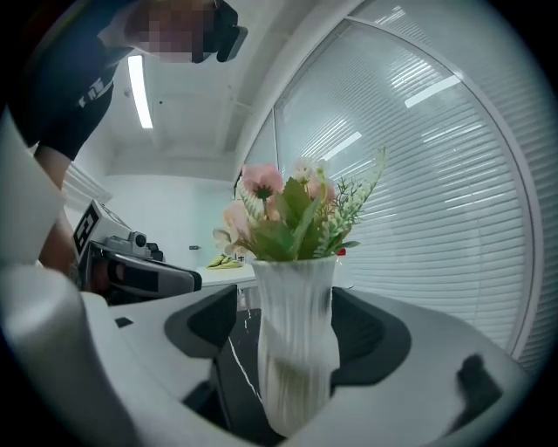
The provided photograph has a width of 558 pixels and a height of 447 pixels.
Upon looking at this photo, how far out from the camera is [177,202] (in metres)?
2.38

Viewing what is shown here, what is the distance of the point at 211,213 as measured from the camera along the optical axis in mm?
2673

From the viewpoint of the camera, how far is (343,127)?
1.704 feet

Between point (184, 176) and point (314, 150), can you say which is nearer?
point (314, 150)

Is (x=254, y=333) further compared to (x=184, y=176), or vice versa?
(x=184, y=176)

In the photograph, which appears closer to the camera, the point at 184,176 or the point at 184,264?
the point at 184,264

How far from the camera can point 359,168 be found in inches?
18.51

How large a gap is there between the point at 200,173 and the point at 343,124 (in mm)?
3179

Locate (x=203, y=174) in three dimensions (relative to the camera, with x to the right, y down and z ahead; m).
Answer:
(-1.808, -1.143, 2.762)

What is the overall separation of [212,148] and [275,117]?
8.752 ft

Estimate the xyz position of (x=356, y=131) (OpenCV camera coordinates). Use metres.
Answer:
(0.333, -0.399, 0.462)

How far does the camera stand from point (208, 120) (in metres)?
2.20

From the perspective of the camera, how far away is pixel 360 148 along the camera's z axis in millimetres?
456

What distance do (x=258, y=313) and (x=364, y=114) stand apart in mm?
937

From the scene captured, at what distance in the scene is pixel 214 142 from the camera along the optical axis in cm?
288.6

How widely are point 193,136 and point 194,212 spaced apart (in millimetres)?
1883

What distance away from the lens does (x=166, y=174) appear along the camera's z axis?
233.3cm
